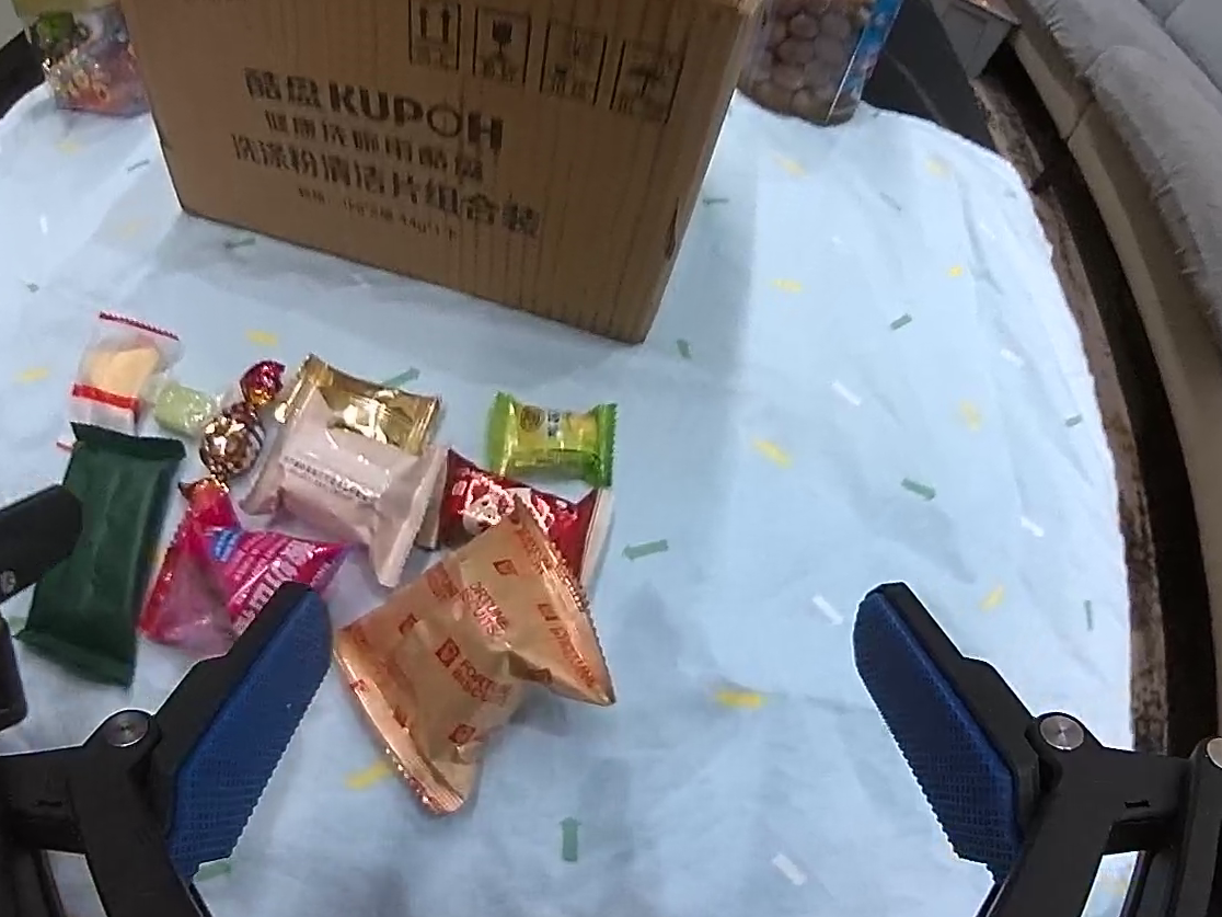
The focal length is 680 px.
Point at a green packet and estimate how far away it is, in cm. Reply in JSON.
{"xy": [526, 439], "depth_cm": 23.5}
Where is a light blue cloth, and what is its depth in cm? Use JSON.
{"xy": [860, 394], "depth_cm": 27.7}
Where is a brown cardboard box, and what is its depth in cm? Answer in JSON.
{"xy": [464, 68], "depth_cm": 18.3}
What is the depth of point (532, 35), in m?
0.17
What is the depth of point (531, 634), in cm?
17.0
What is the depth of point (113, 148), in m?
0.31
